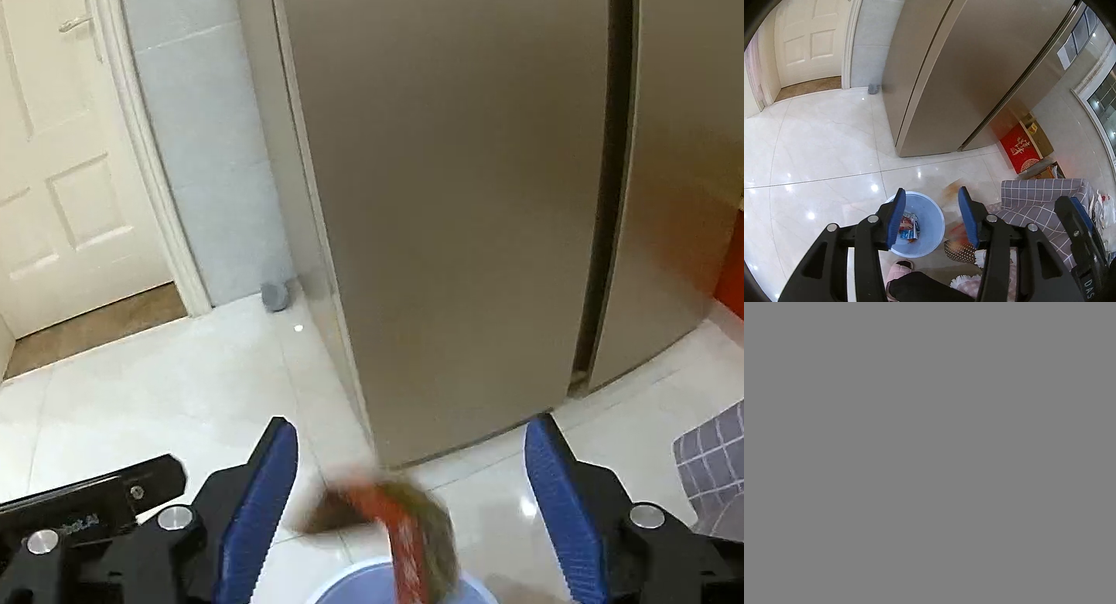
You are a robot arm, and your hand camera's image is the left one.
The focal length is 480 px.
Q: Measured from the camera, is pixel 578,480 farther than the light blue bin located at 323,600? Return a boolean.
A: false
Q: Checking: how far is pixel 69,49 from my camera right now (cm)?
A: roughly 105.9 centimeters
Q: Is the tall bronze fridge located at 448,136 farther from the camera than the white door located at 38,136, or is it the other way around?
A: the white door
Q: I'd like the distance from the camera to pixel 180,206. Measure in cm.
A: roughly 123.2 centimeters
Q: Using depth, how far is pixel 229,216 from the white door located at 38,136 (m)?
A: roughly 0.729 meters
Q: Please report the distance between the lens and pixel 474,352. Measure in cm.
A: roughly 75.5 centimeters
